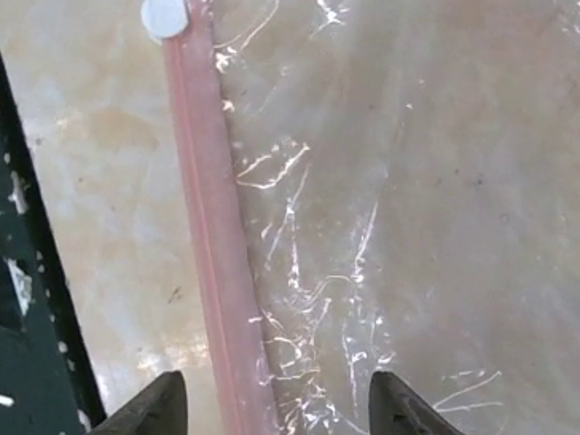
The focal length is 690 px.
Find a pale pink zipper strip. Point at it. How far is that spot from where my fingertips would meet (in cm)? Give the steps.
Where the fingertips would meet: at (278, 390), depth: about 14.9 cm
Pale pink zipper strip: at (233, 314), depth: about 21.1 cm
Forward = object depth - fingertip depth = 21.1 - 14.9 = 6.2 cm
Right of the fingertips: about -1.5 cm
Down from the fingertips: about -1.4 cm
Straight-line distance = sqrt(forward^2 + right^2 + down^2) = sqrt(6.2^2 + (-1.5)^2 + (-1.4)^2) = 6.5 cm
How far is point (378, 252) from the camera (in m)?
0.209
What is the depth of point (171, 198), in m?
0.216
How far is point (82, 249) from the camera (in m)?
0.216
